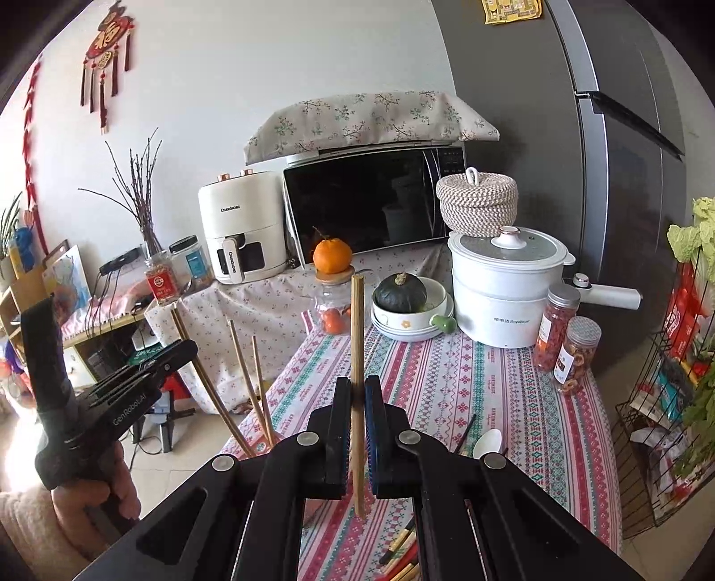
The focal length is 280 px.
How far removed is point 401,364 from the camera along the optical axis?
492 millimetres

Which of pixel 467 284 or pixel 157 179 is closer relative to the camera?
pixel 467 284

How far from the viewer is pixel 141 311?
685 millimetres

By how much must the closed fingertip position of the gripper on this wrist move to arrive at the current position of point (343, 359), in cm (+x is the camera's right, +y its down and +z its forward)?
(-3.1, 5.0, 39.6)

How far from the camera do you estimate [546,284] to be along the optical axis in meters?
0.367

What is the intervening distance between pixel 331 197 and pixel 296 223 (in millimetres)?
99

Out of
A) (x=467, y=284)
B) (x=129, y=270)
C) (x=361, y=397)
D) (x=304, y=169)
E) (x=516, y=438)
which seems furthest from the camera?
(x=129, y=270)

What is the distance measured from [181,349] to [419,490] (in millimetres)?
210

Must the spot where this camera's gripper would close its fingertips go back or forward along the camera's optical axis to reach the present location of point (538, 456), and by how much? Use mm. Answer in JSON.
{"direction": "forward", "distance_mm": 148}

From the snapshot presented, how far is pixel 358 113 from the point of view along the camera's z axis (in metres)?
0.481

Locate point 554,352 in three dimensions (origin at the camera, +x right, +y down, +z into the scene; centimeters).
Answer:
(32.1, 6.2, 36.9)

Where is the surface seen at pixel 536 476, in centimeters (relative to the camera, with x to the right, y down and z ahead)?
(22.6, 20.7, 25.4)

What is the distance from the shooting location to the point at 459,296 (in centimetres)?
49.1

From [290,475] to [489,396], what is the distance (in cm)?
40.4

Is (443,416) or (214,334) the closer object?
(443,416)

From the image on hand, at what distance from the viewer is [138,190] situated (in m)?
0.647

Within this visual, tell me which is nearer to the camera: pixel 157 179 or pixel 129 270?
pixel 157 179

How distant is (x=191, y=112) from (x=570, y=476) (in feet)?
4.272

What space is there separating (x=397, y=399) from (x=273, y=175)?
2.043 ft

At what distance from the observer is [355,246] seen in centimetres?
66.3

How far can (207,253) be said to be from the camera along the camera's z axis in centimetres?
72.3

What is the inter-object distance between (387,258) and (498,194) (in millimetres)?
370

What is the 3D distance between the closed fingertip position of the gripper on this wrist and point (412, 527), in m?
0.240

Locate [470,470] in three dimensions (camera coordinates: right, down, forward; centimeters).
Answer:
(3.2, 4.4, 6.4)

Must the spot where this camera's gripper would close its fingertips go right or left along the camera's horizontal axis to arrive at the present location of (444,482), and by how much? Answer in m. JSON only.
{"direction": "right", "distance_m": 0.020}

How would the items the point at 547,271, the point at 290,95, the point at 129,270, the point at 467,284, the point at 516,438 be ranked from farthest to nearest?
the point at 129,270 > the point at 290,95 > the point at 467,284 > the point at 547,271 > the point at 516,438

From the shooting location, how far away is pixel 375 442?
7.7cm
